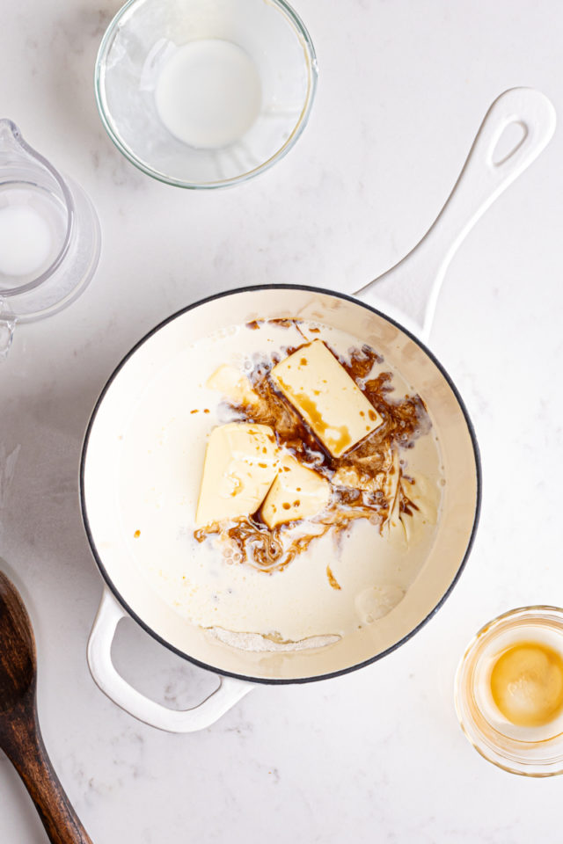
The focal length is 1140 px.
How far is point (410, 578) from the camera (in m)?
0.606
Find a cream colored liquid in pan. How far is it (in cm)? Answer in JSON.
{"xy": [237, 583], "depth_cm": 60.6}
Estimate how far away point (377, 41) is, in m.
0.620
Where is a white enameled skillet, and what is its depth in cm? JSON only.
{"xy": [398, 343], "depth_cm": 58.0}
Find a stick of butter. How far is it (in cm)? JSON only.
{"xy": [326, 397], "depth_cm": 60.1}
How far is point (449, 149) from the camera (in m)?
0.620
